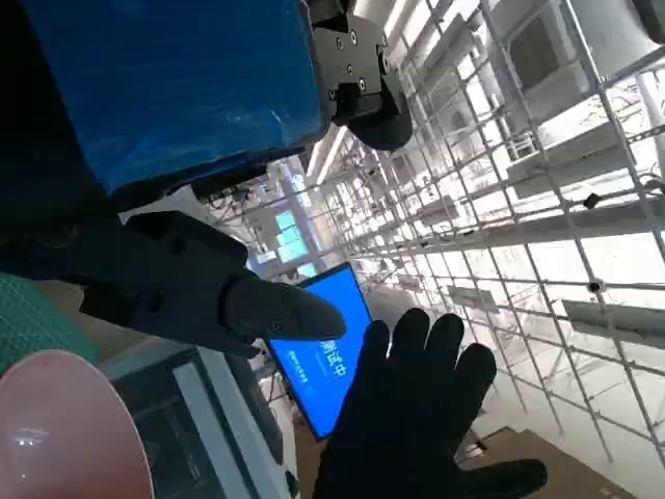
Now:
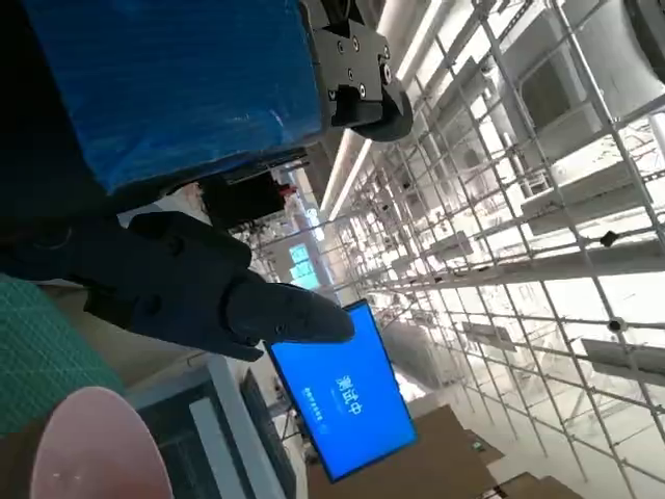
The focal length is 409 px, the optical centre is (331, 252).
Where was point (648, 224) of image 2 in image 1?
[631, 185]
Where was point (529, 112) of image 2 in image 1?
[517, 72]
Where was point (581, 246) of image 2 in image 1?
[564, 209]
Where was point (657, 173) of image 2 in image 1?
[641, 134]
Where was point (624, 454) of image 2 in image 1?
[599, 407]
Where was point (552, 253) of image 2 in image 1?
[536, 216]
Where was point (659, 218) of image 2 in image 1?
[641, 180]
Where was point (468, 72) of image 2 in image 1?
[455, 30]
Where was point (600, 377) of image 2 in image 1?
[578, 337]
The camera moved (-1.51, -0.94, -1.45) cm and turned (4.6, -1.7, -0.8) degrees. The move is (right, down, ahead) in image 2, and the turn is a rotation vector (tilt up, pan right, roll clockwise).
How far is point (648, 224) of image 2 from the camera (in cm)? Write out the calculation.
Match in image 1: (631, 185)
Lens distortion: small
Without the rotation = (631, 185) rotated by (-4.6, 1.7, 0.8) degrees = (648, 222)
Disparity in y = 222 - 224 = -2 px, too small to triangulate
Estimated depth: about 247.8 cm
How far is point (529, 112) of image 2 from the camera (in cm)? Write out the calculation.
Match in image 1: (517, 72)
Lens distortion: small
Without the rotation = (517, 72) rotated by (-4.6, 1.7, 0.8) degrees = (528, 110)
Disparity in y = 110 - 112 = -2 px, too small to triangulate
Estimated depth: about 298.3 cm
